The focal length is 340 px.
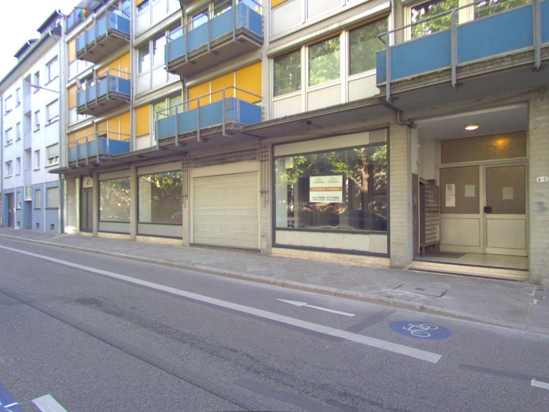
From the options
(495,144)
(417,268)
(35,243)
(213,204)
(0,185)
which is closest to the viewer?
(417,268)

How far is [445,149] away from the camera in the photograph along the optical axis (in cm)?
977

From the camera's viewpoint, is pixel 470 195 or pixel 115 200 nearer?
pixel 470 195

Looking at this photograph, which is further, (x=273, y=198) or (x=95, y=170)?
(x=95, y=170)

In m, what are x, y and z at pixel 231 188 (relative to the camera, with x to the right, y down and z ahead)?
(-1.48, -0.57, 11.60)

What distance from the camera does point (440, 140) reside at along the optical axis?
9817 mm

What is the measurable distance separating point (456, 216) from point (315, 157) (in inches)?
163

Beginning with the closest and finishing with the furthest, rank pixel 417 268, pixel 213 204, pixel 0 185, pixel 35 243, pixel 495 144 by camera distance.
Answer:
pixel 417 268 < pixel 495 144 < pixel 213 204 < pixel 35 243 < pixel 0 185

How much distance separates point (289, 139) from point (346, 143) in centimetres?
181

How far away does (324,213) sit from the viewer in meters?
20.6

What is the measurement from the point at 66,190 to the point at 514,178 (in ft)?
72.0

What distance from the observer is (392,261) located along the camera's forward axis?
8.21 metres

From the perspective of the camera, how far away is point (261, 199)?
10.6 metres

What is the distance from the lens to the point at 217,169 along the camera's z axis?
12037 mm

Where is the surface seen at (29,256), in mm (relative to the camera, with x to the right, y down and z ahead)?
(-8832, 1765, 11832)

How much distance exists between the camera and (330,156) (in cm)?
1022

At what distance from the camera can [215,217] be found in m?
12.0

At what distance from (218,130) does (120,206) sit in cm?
1170

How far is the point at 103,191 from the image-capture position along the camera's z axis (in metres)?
18.1

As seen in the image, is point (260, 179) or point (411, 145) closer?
point (411, 145)

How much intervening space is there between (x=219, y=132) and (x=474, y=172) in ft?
22.9

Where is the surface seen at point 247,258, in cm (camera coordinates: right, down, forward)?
(-78, 149, 991)

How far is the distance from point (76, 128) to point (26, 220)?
1179cm
